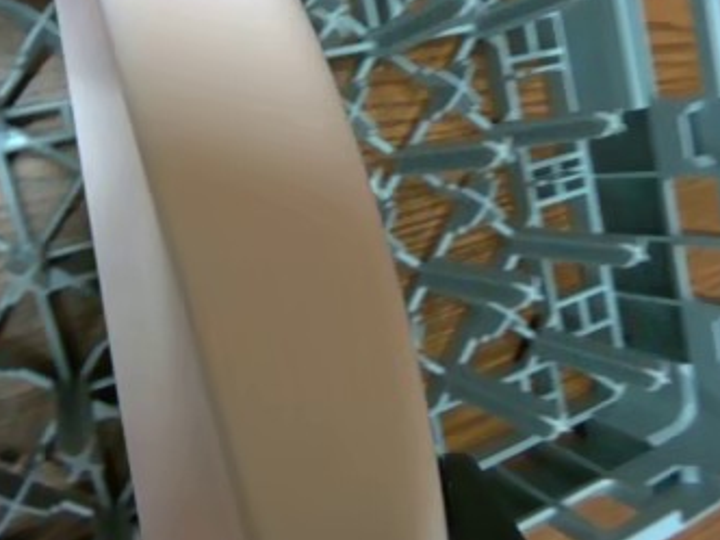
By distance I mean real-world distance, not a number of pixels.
The distance separating pixel x=536, y=98 and pixel x=467, y=374 is roughly 14.1 centimetres.
Pixel x=640, y=343 and pixel x=643, y=493 sit about 8.7 centimetres from each other.
Relative to the camera, pixel x=337, y=37 sits at a depth of 29.6 centimetres.
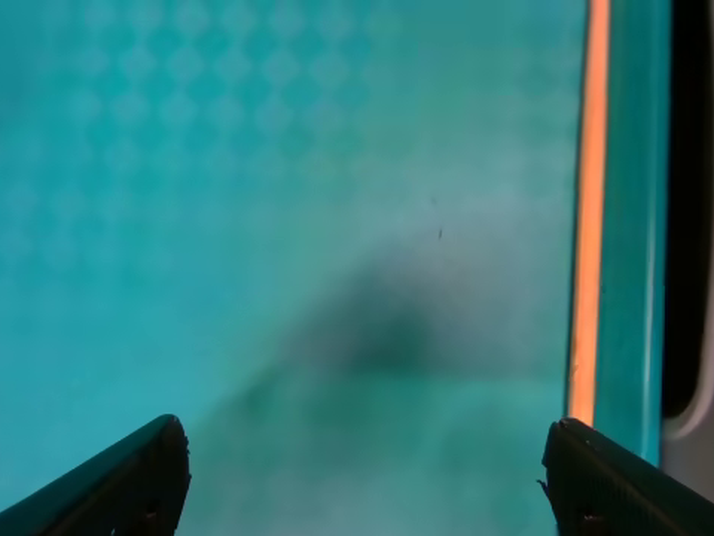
The distance separating pixel x=503, y=121 and pixel x=539, y=331 is roughly 7.1 centimetres.
The thin wooden stick @ x=589, y=209 and pixel x=332, y=103 sit about 9.4 centimetres from each other.
Relative to the camera, the thin wooden stick @ x=589, y=209 sits at a depth of 15.4 centimetres.
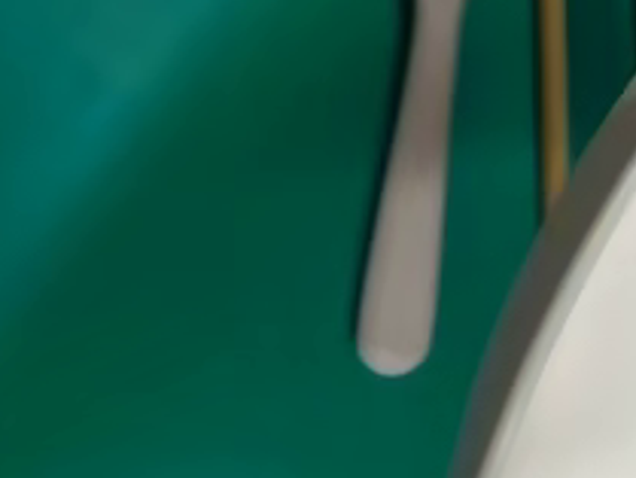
The distance separating the fork @ x=427, y=98 and pixel x=570, y=101 is roughly 4.7 centimetres.
Pixel x=68, y=442 and pixel x=95, y=159 sit about 7.2 centimetres from each other.
Relative to the camera, pixel x=59, y=232 sits at a depth of 25.0 centimetres.
